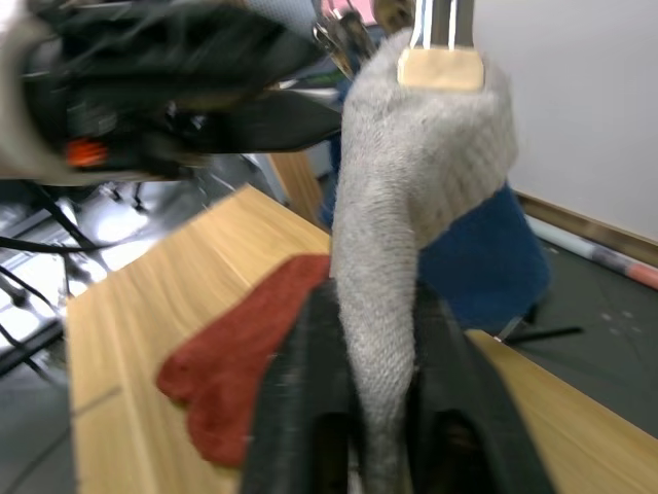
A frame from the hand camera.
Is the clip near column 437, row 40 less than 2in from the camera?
Nope.

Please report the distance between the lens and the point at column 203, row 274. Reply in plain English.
The point at column 203, row 274 has a depth from the camera of 17.5in.

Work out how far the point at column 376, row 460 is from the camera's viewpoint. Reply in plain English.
The point at column 376, row 460 appears at a camera distance of 2.4in.

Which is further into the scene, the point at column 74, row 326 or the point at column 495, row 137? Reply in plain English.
Between the point at column 74, row 326 and the point at column 495, row 137, the object deeper in the scene is the point at column 74, row 326.

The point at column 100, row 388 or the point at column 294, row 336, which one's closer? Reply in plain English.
In the comparison between the point at column 294, row 336 and the point at column 100, row 388, the closer to the camera is the point at column 294, row 336.

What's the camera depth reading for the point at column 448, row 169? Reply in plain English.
The depth at the point at column 448, row 169 is 3.0in.

